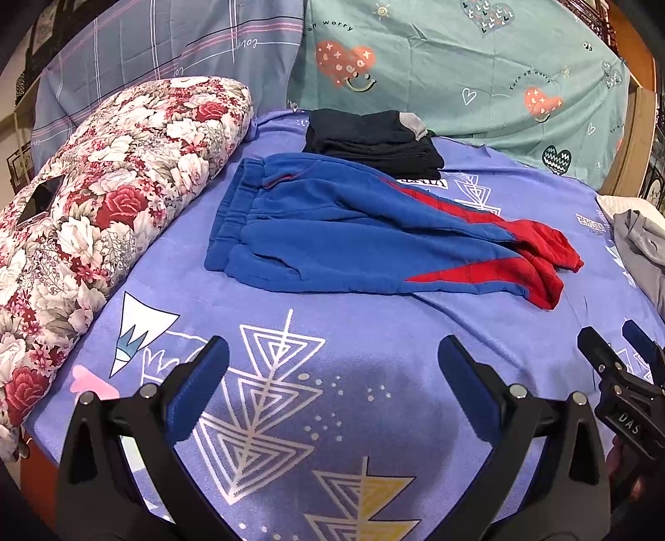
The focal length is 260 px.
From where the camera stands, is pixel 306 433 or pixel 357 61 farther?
pixel 357 61

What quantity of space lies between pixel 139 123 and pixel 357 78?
522mm

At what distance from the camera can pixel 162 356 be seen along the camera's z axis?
0.199 m

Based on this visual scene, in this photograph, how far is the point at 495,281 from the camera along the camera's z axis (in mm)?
280

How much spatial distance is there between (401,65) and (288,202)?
496 millimetres

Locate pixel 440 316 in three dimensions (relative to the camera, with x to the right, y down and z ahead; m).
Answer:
(0.117, 0.055, 0.257)

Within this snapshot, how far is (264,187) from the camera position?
37.7 centimetres

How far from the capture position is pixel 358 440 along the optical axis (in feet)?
0.519

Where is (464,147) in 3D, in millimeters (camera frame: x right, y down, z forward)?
(347, -309, 556)

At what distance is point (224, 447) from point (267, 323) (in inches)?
5.27

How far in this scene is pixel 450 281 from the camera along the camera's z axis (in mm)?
279

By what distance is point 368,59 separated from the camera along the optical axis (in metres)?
0.481

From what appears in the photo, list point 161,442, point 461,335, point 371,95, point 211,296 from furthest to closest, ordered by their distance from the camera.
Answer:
point 371,95
point 211,296
point 461,335
point 161,442

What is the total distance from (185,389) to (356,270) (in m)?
0.235

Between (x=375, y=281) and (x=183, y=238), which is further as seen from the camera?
(x=183, y=238)

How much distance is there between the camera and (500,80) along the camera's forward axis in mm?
445

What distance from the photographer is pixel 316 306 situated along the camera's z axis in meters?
0.267
